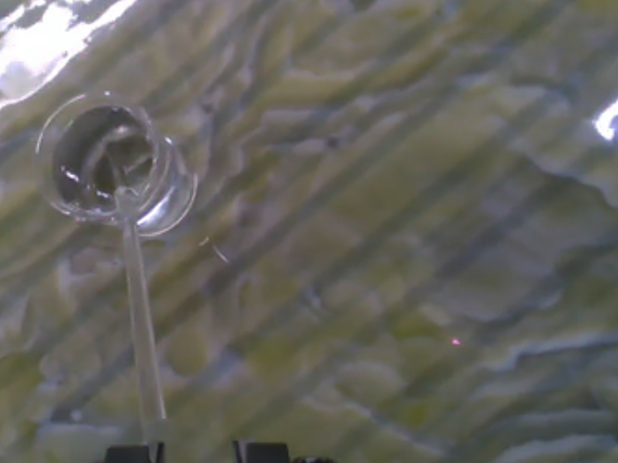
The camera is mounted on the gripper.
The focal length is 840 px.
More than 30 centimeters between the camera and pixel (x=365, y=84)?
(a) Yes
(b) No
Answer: (a)
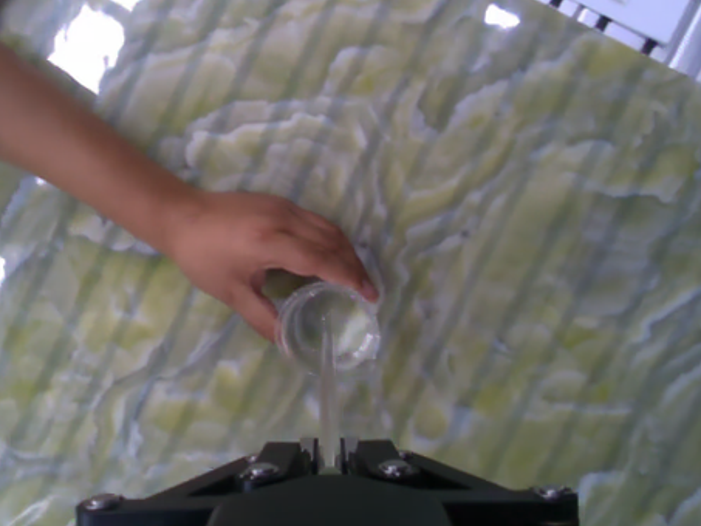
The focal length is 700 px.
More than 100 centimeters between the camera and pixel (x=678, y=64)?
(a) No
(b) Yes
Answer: (a)
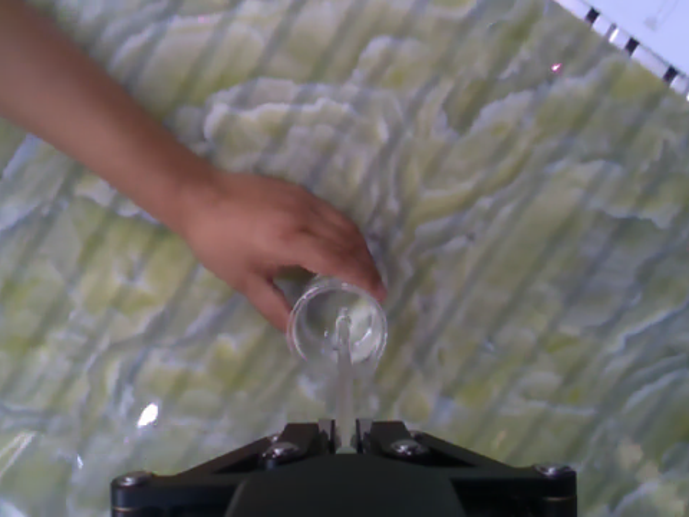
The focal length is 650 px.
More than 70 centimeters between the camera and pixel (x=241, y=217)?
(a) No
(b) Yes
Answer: (a)
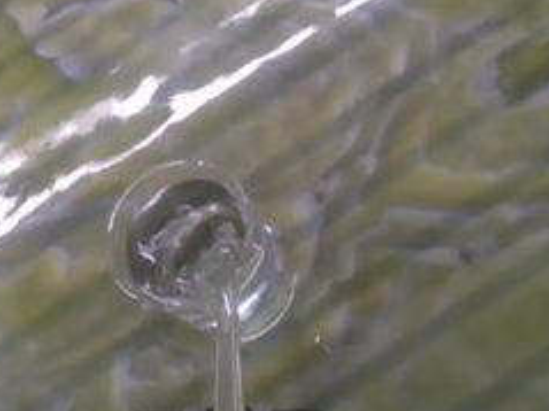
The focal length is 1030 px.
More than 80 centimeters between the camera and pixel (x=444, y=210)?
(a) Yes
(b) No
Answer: (b)
